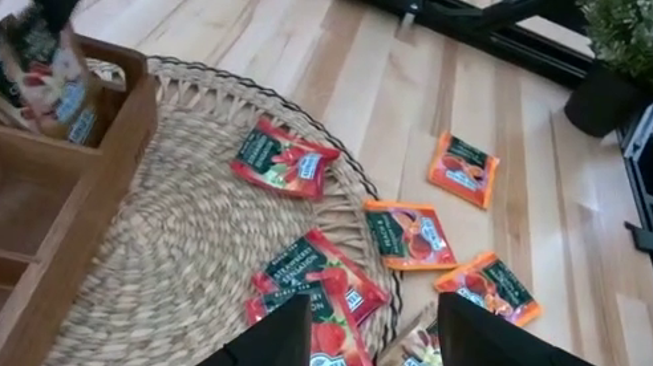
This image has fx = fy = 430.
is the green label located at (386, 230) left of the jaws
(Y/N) N
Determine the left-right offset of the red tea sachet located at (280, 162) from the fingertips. Left by 5.8 centimeters
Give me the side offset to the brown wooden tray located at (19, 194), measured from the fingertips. Left by 21.2 centimeters
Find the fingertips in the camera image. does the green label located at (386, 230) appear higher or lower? Higher
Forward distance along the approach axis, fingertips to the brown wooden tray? 16.4 centimeters
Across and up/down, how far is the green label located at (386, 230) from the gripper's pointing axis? Right by 2.7 centimeters / down by 5.4 centimeters
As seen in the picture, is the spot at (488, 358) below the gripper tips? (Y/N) Y
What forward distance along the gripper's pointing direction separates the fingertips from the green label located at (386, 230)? 22.9 centimeters
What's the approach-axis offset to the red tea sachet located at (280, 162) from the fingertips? 25.3 centimeters
